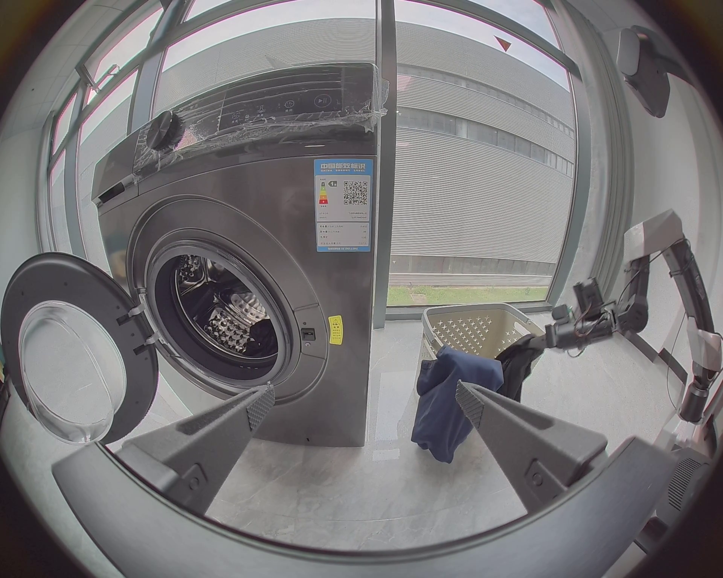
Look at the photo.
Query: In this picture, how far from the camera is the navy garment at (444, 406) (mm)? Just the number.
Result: 383
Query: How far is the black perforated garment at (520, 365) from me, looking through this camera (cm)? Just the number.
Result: 35.6
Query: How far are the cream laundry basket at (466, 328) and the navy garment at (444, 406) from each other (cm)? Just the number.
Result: 34.7
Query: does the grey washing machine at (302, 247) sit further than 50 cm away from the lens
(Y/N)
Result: N
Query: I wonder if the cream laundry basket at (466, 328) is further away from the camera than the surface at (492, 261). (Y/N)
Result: N
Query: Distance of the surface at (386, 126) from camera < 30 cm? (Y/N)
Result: N
